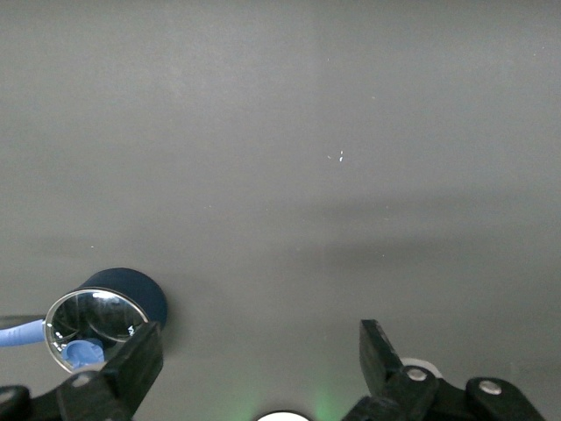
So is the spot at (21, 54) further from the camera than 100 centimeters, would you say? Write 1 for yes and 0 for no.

0

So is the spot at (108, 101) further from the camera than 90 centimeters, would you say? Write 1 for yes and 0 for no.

0

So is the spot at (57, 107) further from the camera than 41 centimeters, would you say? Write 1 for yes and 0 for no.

1

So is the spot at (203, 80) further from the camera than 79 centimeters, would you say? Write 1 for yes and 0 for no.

0

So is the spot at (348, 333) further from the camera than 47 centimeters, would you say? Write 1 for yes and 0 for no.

1

